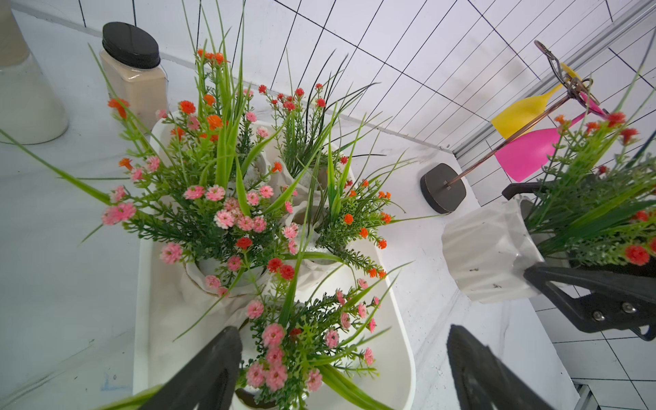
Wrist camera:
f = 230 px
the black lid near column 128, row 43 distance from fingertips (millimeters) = 302
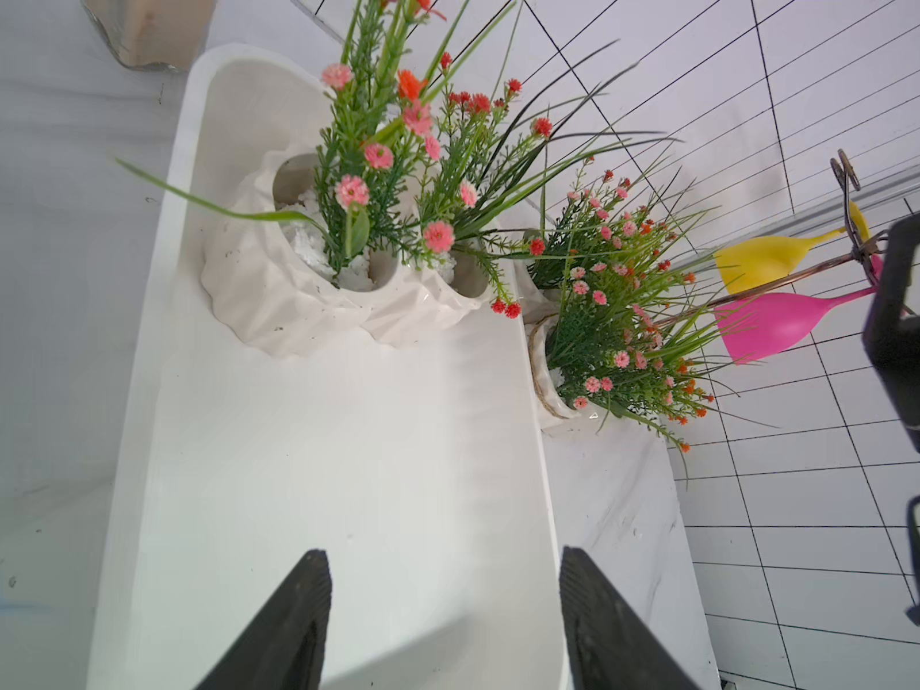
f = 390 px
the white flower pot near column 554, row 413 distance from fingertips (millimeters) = 244
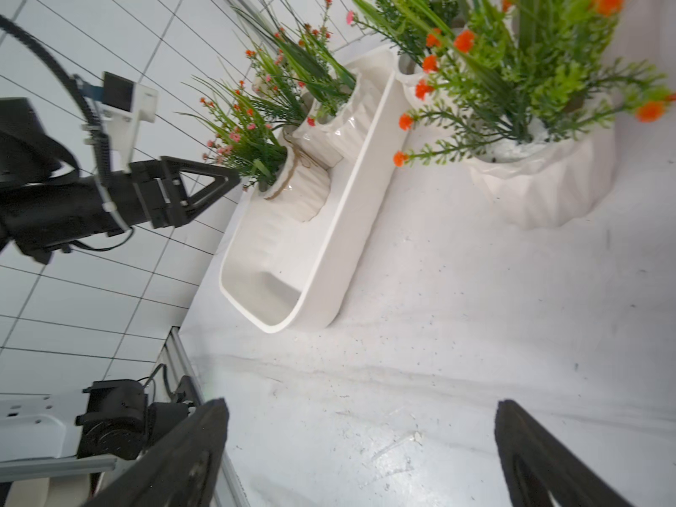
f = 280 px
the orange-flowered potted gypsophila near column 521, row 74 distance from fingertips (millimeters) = 158
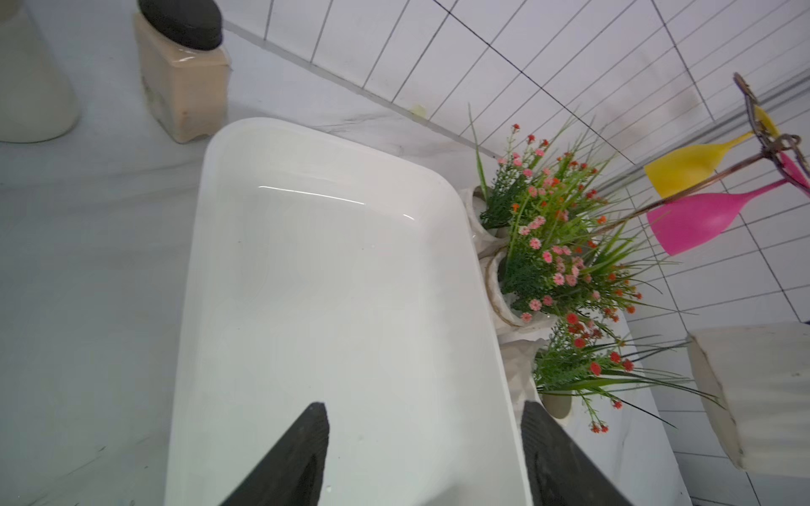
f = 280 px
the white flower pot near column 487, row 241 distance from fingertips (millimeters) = 265
